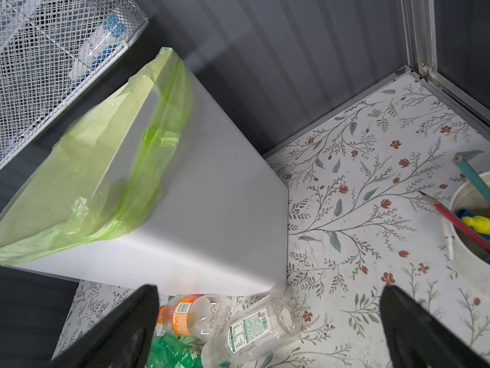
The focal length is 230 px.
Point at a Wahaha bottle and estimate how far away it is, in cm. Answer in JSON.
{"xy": [264, 328], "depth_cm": 30.3}
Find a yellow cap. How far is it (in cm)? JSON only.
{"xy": [486, 226], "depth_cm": 21.6}
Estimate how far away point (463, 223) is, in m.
0.21
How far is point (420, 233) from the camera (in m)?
0.32
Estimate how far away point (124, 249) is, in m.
0.20
